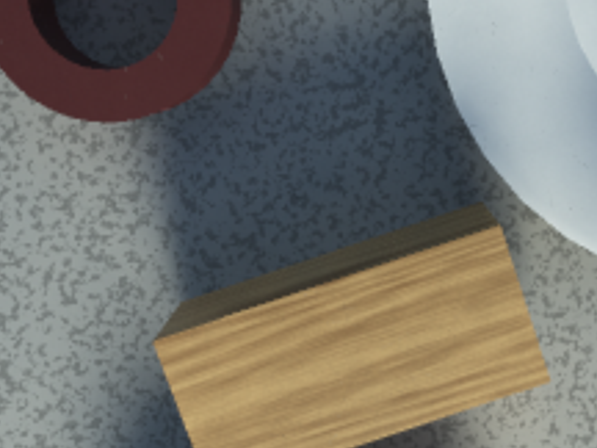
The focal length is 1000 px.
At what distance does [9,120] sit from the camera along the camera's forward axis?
0.24m

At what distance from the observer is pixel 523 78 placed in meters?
0.22

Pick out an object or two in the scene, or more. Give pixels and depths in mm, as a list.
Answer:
- block [349,347]: 214 mm

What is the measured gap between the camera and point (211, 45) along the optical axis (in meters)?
0.22

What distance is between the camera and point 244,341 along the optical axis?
0.21 m

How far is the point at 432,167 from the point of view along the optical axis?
9.43 inches

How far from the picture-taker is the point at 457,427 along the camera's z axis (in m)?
0.25

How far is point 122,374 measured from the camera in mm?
253
